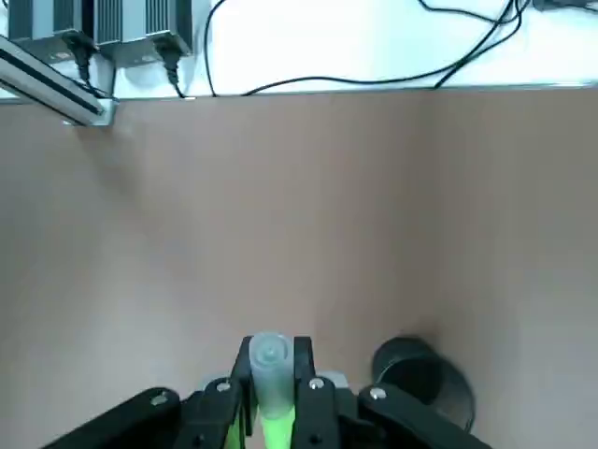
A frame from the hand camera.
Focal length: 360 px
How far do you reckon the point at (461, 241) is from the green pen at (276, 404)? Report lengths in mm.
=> 349 mm
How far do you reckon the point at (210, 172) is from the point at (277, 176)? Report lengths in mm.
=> 91 mm
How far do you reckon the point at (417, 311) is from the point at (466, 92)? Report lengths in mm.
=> 273 mm
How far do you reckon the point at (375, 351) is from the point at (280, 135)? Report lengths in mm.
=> 292 mm
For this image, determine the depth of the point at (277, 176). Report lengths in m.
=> 0.466 m
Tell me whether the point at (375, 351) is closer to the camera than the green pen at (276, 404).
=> no
